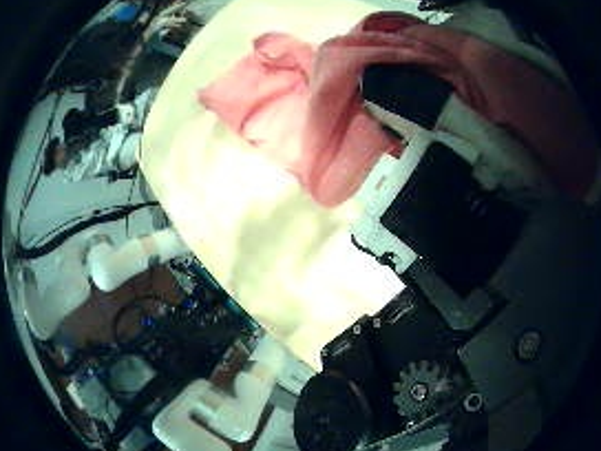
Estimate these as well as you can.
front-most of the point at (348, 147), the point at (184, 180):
The point at (348, 147).
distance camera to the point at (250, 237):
34.6 centimeters.
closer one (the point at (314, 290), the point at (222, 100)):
The point at (222, 100).
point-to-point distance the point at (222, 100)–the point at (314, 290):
39.2 centimeters.
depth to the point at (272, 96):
23.0 centimeters.
